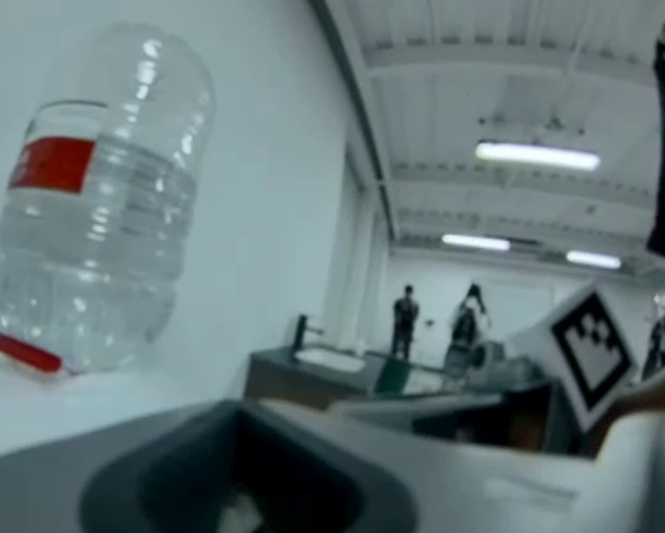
1. Point to a bottle.
x=100, y=226
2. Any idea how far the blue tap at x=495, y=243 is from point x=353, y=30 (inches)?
I can't find the blue tap in this picture.
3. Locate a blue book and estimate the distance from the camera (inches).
The camera can't see the blue book from here.
